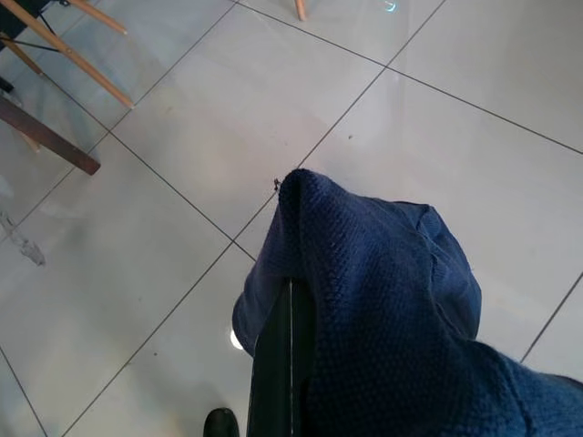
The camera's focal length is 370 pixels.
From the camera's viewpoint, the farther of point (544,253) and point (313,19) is point (313,19).
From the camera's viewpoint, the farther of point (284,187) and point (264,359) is point (284,187).
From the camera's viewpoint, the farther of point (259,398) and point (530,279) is point (530,279).
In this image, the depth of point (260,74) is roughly 106.5 cm.
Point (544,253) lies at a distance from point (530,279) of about 6.0 cm.
